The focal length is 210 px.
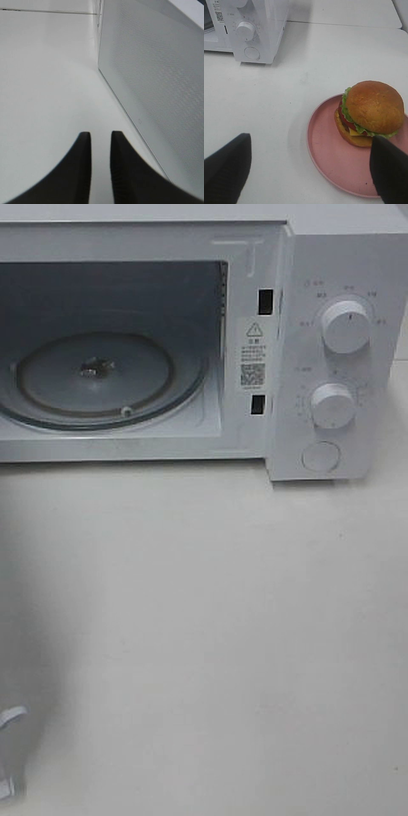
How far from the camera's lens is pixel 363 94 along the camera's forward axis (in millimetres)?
350

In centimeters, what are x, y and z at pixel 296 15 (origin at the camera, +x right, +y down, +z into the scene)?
(-3.2, -29.0, 70.6)

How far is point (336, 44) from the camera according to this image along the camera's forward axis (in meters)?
0.600

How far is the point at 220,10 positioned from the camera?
1.421ft

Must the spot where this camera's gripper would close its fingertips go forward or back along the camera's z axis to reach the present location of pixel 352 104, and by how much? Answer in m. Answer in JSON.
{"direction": "forward", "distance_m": 0.232}

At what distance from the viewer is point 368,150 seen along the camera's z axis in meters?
0.381

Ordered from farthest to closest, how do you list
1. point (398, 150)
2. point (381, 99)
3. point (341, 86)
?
point (341, 86), point (381, 99), point (398, 150)

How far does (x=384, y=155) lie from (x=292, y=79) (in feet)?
1.357

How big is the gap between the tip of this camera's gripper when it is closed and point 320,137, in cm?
27.9

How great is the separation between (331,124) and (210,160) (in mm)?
341

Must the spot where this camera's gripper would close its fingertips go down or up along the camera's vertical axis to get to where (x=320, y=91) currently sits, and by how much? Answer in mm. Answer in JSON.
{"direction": "up", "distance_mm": 50}

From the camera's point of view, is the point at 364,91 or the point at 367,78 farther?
the point at 367,78

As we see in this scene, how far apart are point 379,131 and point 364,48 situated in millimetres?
320

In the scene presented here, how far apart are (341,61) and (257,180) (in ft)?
1.154

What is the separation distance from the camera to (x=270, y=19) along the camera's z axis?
1.528ft

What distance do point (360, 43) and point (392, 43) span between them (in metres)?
0.094

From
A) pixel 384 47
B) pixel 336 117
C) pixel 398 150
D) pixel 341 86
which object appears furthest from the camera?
pixel 384 47

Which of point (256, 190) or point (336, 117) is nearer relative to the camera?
point (256, 190)

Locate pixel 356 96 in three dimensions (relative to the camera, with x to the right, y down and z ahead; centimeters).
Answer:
(8.5, -0.8, 35.4)

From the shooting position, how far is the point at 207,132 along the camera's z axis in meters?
0.413

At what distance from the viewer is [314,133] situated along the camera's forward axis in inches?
15.78

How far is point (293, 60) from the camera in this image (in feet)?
1.816

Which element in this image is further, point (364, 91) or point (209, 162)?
point (364, 91)

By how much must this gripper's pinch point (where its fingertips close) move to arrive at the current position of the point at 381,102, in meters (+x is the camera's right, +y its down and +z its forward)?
(0.115, -0.026, 0.212)

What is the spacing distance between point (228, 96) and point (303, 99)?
16.5cm

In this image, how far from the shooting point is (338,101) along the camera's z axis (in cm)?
43.5

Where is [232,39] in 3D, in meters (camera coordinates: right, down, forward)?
(-0.166, -0.141, 0.483)
